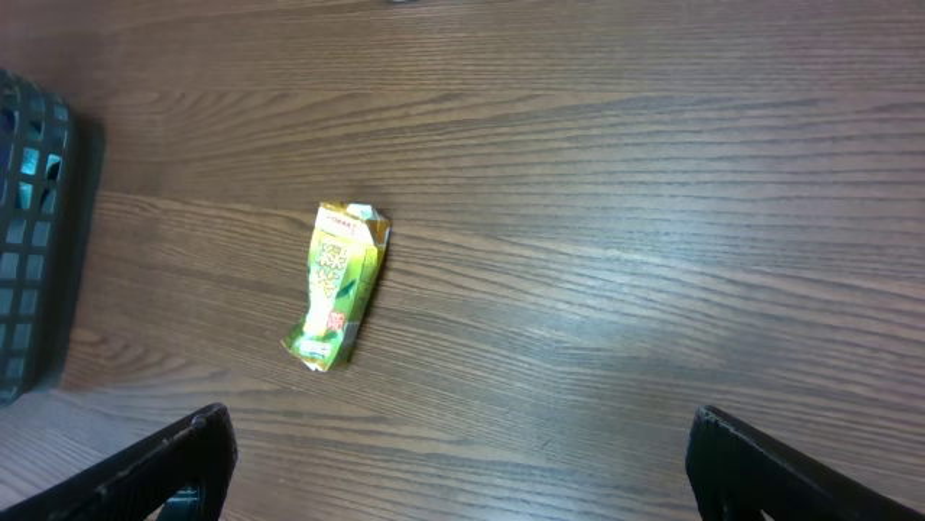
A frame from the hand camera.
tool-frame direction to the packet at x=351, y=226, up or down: Down.
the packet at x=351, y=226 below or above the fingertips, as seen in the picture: Above.
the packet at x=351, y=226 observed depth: 39 centimeters.
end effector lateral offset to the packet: Left 9 centimeters.
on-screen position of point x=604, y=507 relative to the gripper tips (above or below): Below.
